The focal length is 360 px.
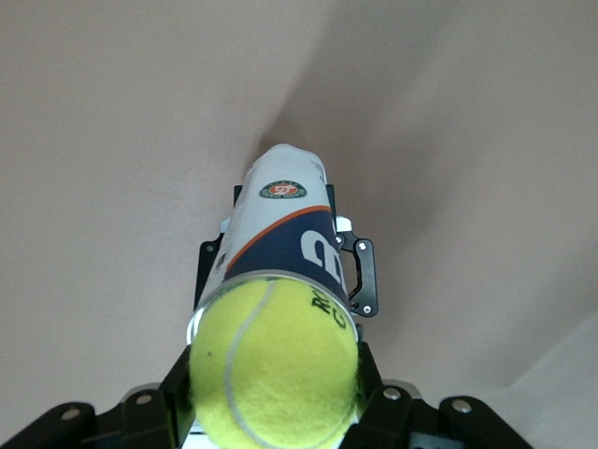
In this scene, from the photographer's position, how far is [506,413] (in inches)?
22.01

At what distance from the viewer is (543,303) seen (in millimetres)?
438

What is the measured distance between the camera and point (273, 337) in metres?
0.124

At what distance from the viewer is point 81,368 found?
48.5 cm

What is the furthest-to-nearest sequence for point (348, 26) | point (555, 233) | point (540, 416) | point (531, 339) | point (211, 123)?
1. point (540, 416)
2. point (531, 339)
3. point (555, 233)
4. point (211, 123)
5. point (348, 26)

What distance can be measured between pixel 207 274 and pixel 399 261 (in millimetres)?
230

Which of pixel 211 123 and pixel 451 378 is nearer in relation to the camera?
pixel 211 123

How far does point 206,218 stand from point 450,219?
0.251 metres

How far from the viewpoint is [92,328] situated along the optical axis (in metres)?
0.448

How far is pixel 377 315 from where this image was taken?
0.443 m

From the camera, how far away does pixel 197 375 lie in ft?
0.408

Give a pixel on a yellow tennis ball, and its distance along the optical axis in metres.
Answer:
(274,366), 0.120 metres

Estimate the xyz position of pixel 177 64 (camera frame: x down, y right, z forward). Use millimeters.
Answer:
(-132, -102, 294)

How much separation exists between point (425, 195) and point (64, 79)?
13.36 inches

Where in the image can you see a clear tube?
[279, 220]

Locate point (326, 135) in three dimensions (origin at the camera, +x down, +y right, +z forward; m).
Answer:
(-0.082, 0.023, 0.326)

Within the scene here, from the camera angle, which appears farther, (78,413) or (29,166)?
(29,166)

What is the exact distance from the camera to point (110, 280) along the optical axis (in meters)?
0.409
